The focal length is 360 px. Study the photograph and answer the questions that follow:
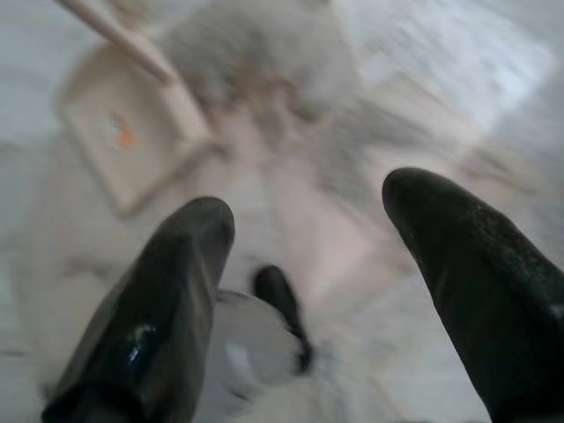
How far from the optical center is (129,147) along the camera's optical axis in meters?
0.64

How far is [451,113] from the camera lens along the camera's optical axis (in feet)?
2.02

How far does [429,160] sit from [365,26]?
10.44 inches

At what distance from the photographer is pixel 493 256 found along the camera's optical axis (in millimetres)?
62

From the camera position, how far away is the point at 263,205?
63.3 cm

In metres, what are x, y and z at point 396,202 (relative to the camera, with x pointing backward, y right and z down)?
(-0.098, 0.031, -0.001)

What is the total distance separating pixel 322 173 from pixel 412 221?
546mm

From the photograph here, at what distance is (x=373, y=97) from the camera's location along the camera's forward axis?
2.058ft

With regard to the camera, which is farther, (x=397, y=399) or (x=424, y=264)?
(x=397, y=399)

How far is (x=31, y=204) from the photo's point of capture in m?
0.77

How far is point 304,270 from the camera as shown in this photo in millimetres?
622

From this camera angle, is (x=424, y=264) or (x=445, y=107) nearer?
(x=424, y=264)

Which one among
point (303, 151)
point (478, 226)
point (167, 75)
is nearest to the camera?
point (478, 226)

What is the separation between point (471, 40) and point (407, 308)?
480 millimetres

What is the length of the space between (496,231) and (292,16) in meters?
0.68

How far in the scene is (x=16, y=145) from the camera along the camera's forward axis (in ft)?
2.48

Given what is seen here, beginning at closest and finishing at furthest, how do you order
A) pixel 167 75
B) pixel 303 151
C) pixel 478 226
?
1. pixel 478 226
2. pixel 167 75
3. pixel 303 151

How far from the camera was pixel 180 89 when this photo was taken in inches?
22.10

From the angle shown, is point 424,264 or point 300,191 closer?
point 424,264

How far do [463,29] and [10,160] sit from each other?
0.94 meters

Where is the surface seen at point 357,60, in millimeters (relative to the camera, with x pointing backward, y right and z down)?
(-632, 134, -262)

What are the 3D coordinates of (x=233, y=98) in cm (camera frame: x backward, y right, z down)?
(-64.3, -8.9, -19.7)

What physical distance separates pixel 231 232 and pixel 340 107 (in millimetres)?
572
